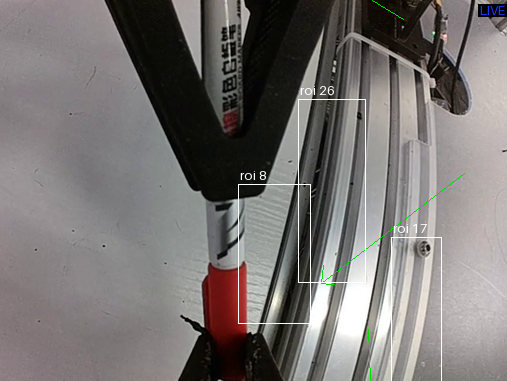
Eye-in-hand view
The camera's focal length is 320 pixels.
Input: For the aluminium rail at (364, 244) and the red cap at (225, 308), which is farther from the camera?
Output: The aluminium rail
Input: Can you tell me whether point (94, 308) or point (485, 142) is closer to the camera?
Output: Point (94, 308)
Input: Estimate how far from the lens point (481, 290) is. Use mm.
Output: 206 millimeters
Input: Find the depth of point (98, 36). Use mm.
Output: 193 millimeters
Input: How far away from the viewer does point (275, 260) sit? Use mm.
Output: 183 millimeters
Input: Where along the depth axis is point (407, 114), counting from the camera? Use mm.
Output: 237 millimeters
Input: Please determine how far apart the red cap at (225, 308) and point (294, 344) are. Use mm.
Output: 98 millimeters
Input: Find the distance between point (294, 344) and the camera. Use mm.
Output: 162 millimeters
